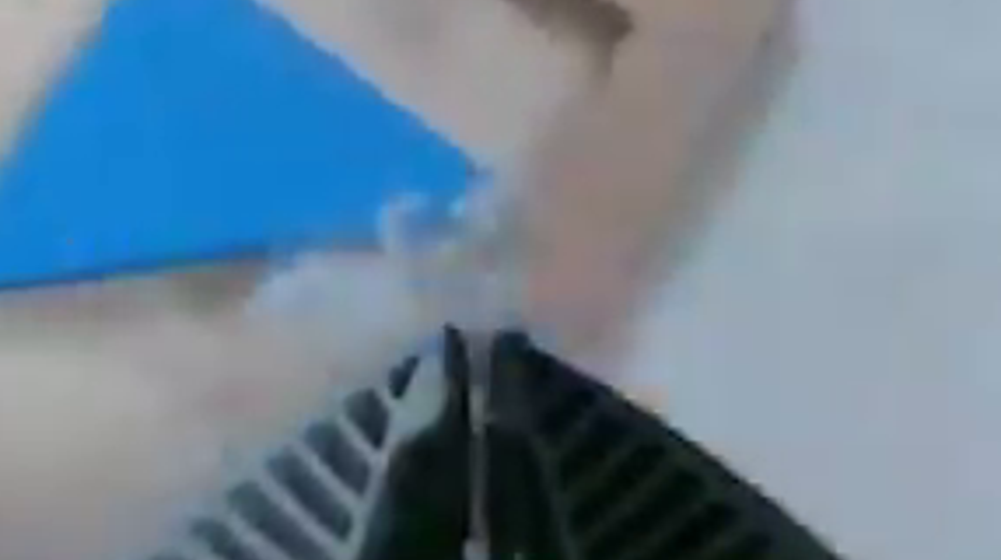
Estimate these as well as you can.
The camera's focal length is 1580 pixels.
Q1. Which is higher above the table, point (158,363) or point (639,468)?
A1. It's point (639,468).

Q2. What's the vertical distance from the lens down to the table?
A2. The camera is at 131 mm.

